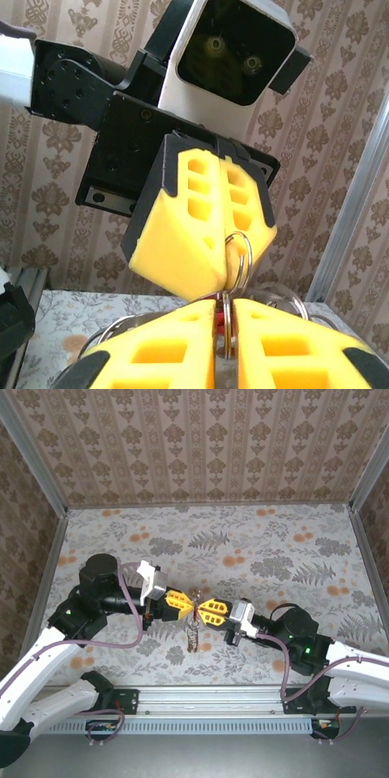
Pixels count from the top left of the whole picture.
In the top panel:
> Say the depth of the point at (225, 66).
Estimated at 14.2 centimeters.
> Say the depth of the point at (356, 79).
Estimated at 74.9 centimeters.
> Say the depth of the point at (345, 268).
Estimated at 86.1 centimeters.
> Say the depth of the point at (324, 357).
Estimated at 5.9 centimeters.
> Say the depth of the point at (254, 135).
Estimated at 72.5 centimeters.
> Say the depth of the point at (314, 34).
Estimated at 68.5 centimeters.
